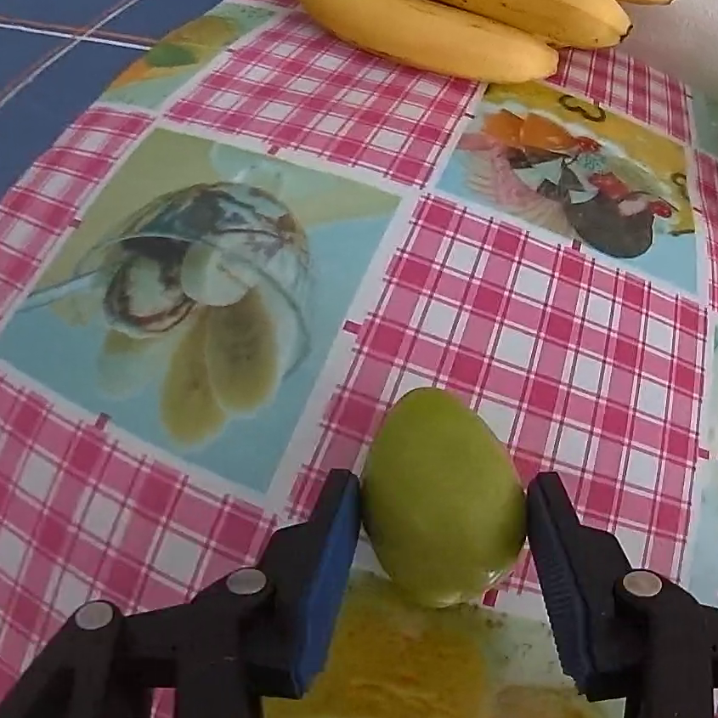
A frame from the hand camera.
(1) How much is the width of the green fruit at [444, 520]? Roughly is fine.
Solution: 4 cm.
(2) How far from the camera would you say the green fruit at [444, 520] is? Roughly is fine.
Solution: 11 cm.
